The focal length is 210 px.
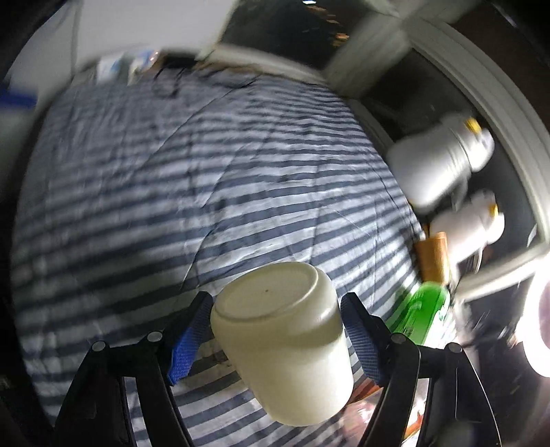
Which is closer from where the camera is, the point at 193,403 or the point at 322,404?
the point at 322,404

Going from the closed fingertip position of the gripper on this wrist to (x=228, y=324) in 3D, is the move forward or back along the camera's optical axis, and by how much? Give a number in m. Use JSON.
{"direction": "back", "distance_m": 0.042}

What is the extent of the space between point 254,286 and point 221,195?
12.4cm

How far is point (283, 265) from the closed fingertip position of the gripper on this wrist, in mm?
21

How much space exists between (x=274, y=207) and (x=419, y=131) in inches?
16.51

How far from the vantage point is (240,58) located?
1.231 feet

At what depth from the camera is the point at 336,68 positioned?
495 mm

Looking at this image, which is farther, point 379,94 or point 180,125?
point 379,94

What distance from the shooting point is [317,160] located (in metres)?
0.303

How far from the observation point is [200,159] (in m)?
0.211

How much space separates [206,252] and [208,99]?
243mm

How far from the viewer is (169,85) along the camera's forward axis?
24.0 centimetres

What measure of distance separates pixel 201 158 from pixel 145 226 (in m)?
0.099

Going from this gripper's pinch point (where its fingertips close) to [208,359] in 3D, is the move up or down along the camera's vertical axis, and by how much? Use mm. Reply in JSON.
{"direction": "down", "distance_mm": 59}

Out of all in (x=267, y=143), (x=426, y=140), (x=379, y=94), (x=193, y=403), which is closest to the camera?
(x=193, y=403)

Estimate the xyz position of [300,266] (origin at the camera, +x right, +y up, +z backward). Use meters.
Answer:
(0.014, -0.016, -0.121)

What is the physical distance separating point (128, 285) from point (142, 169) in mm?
117

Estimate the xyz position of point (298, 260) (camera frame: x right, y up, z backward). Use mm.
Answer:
(22, -22, -217)

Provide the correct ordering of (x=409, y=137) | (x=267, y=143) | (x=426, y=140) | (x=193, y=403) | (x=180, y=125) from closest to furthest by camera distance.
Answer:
(x=193, y=403) → (x=180, y=125) → (x=267, y=143) → (x=426, y=140) → (x=409, y=137)

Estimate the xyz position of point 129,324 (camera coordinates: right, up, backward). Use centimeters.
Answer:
(-11.3, -6.6, -12.5)

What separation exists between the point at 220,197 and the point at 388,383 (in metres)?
0.201

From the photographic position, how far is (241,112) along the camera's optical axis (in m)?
0.276

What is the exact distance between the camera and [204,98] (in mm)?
257

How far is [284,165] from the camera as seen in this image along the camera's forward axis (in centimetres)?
26.5

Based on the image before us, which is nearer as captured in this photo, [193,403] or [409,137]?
[193,403]

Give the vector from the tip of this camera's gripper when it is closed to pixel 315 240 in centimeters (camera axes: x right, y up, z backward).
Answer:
(4.3, 3.4, -10.8)

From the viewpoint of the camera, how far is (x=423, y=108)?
1.335 feet
